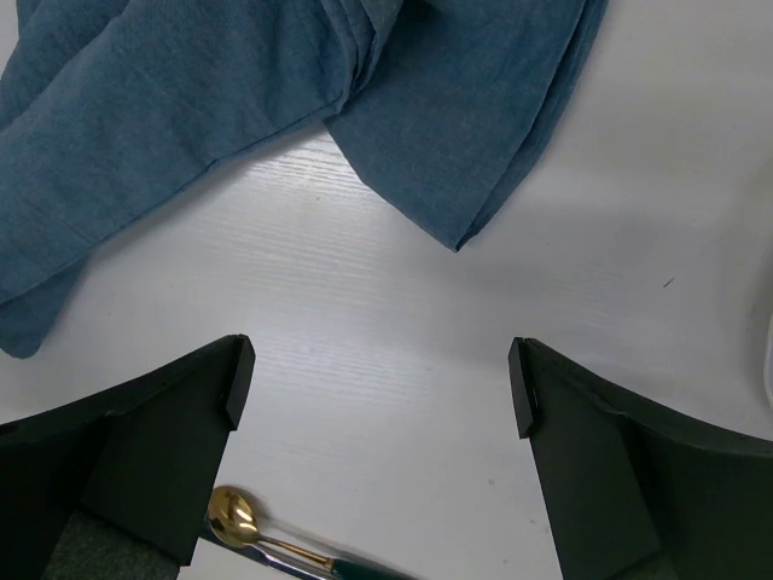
- How far does the TCP still need to travel forward to reach the level of the blue cloth at (129, 97)?
- About 120mm.
